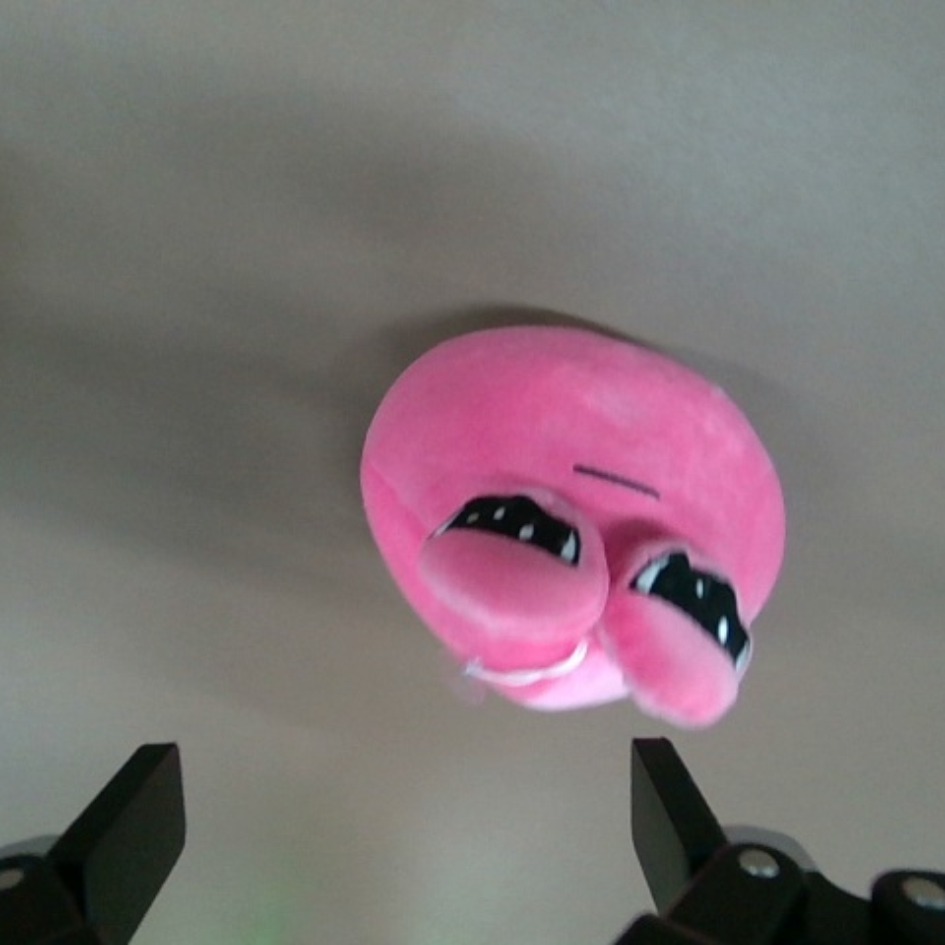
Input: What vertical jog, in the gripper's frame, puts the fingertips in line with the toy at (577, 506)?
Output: up by 36 mm
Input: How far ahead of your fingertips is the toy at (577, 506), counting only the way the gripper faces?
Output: around 111 mm
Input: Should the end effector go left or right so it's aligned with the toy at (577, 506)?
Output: right
